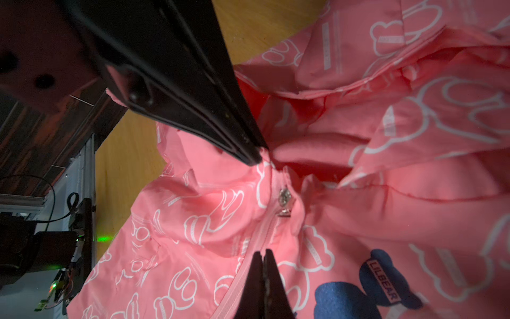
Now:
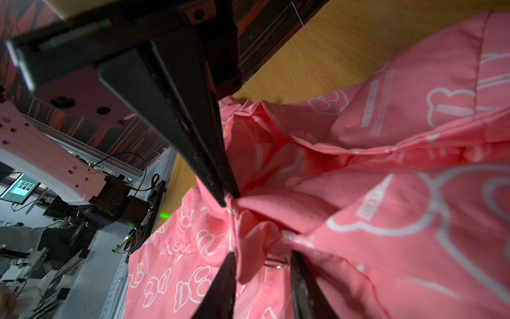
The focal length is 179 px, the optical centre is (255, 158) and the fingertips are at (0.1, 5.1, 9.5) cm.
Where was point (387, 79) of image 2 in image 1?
[334, 20]
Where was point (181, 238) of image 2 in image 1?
[139, 254]
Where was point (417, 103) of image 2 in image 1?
[363, 38]
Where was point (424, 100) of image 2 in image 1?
[368, 35]
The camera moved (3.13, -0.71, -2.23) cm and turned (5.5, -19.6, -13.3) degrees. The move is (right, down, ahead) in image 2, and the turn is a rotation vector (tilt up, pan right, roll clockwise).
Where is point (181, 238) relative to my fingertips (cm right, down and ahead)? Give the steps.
Same point in image 1: (139, 254)
Lens distortion: small, but non-square pixels can throw off triangulation
Estimated depth ≈ 29.9 cm
Right of the camera ≈ -12.6 cm
Down from the camera ≈ 12.5 cm
From the fingertips = (right, down, depth) − fingertips = (-12.6, 12.5, 29.9) − (0.1, 5.1, 9.5) = (-12.7, 7.4, 20.4) cm
Between the fingers? no
